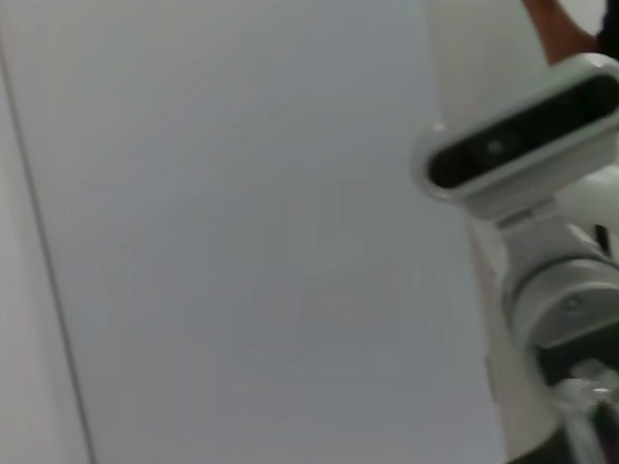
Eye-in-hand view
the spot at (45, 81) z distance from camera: 29 inches
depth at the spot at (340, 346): 29 inches
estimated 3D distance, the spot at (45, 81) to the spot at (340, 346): 14 inches
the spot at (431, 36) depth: 27 inches
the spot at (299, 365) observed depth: 29 inches
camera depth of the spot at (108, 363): 30 inches
